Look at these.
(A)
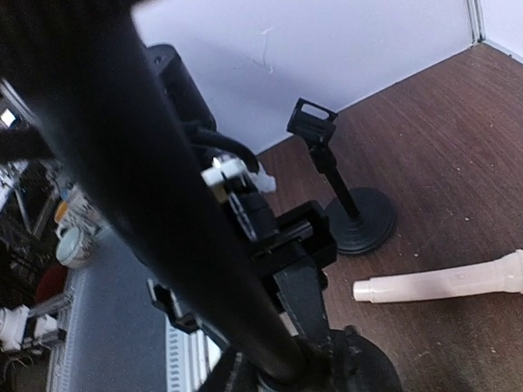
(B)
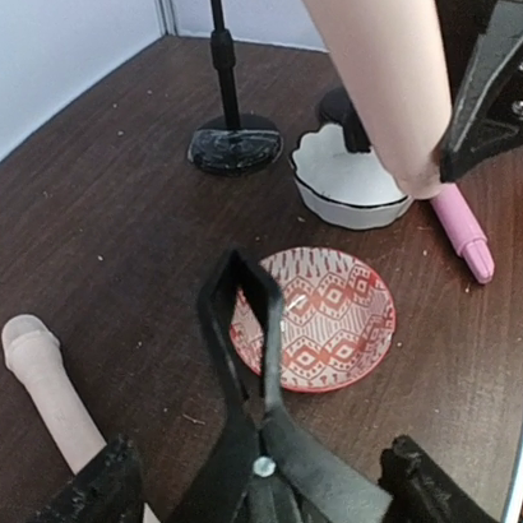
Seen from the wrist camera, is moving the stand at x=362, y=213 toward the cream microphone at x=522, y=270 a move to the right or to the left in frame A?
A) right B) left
A)
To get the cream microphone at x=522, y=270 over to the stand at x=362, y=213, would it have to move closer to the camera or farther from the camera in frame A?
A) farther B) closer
A)
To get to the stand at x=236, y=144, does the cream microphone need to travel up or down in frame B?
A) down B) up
B)
